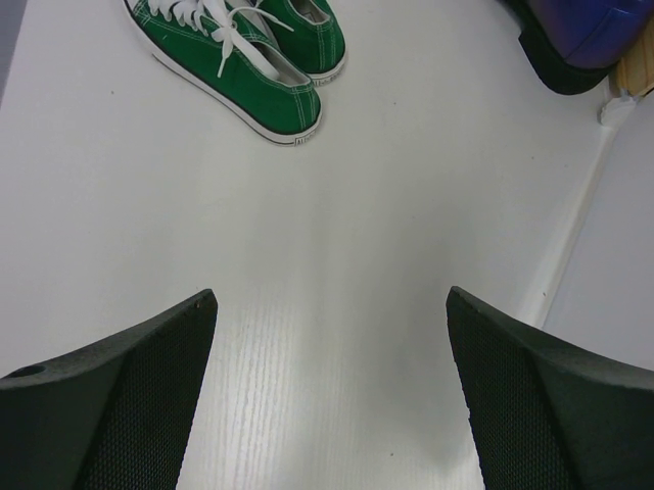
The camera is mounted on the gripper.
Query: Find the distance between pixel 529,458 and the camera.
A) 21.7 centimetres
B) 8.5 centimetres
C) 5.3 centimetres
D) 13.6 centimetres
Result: B
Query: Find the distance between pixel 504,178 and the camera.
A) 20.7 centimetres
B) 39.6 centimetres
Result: B
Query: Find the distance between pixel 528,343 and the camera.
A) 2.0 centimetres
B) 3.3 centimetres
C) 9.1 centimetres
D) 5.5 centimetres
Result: C
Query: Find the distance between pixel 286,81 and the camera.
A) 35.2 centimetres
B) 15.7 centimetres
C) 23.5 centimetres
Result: A
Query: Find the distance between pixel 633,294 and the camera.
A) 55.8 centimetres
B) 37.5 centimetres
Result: B
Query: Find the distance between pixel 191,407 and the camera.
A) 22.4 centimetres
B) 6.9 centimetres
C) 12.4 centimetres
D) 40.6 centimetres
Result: C
